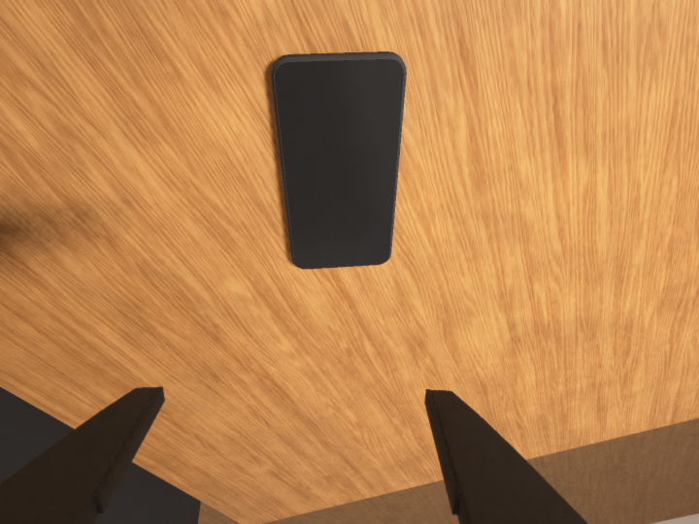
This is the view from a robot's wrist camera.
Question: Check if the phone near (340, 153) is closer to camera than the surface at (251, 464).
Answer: yes

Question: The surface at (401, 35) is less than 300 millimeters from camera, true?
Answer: yes

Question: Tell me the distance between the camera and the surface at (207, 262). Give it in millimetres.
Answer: 348 millimeters

